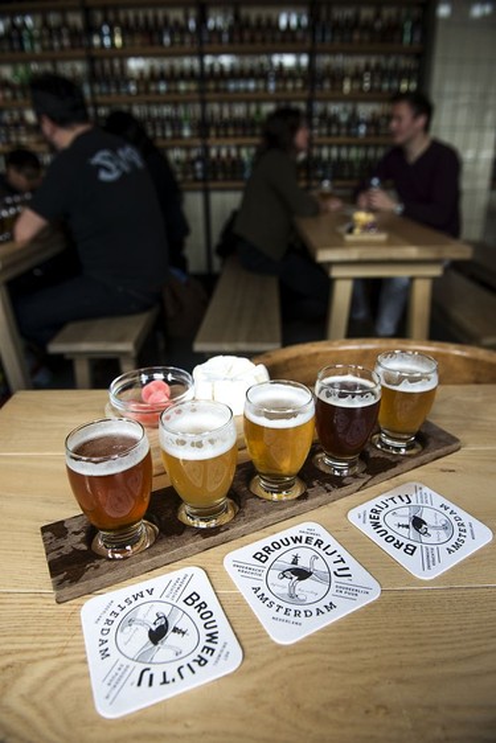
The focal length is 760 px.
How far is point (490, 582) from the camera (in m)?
0.51
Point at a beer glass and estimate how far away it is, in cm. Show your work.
Position in the image: (113, 484)
Endpoints: (101, 419), (126, 557)
Apparent span = √((126 - 101)² + (557 - 419)²) = 140 px
Real span ≈ 9.8 cm
Depth = focal length × real span / apparent span = 760 × 9.8 / 140 = 53.2 cm
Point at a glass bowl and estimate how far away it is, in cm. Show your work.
Position in the image: (150, 393)
Endpoints: (110, 405), (192, 380)
Apparent span = √((192 - 110)² + (405 - 380)²) = 86 px
Real span ≈ 7.8 cm
Depth = focal length × real span / apparent span = 760 × 7.8 / 86 = 68.9 cm
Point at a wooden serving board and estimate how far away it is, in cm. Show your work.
Position in the image: (196, 541)
Endpoints: (49, 569), (458, 442)
Apparent span = √((458 - 49)² + (569 - 442)²) = 428 px
Real span ≈ 31.1 cm
Depth = focal length × real span / apparent span = 760 × 31.1 / 428 = 55.2 cm
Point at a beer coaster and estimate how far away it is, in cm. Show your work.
Position in the image: (156, 641)
Endpoints: (90, 673), (222, 610)
Apparent span = √((222 - 90)² + (673 - 610)²) = 146 px
Real span ≈ 9.1 cm
Depth = focal length × real span / apparent span = 760 × 9.1 / 146 = 47.4 cm
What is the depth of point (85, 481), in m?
0.52
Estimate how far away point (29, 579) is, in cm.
51.9
